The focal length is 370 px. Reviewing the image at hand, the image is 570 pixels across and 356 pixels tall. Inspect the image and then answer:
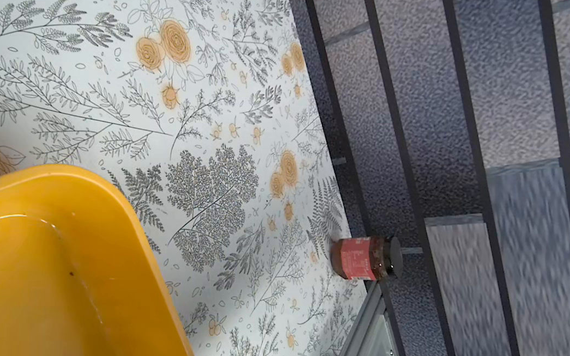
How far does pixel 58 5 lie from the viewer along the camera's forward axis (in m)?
0.242

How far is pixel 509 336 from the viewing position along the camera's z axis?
0.668m

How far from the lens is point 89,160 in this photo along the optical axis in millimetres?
245

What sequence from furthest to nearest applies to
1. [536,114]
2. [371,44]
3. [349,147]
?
[349,147], [371,44], [536,114]

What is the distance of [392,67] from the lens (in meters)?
0.605

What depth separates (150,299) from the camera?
0.693 feet

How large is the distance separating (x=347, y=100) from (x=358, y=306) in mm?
317

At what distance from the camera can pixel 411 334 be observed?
29.13 inches

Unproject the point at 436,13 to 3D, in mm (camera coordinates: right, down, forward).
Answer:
(195, -206, 563)

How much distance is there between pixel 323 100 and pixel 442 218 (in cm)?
25.8

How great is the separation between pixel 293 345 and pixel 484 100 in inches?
15.86

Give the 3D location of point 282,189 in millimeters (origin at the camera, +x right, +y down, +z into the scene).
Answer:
(-8, 14, 477)

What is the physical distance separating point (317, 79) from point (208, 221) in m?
0.382

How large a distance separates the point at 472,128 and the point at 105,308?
541 mm

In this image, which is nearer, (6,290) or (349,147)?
(6,290)

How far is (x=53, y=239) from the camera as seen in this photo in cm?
21.0

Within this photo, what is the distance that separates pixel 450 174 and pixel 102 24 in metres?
0.530

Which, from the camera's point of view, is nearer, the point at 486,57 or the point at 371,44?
the point at 486,57

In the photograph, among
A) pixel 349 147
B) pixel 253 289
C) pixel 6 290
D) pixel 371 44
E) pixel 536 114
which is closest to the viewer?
pixel 6 290

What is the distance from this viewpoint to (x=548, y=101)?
54.8cm

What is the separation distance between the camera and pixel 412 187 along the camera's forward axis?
25.61 inches

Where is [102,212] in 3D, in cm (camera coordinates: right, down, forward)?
(-10.6, 1.9, 19.6)

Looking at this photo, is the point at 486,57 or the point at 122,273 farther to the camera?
the point at 486,57
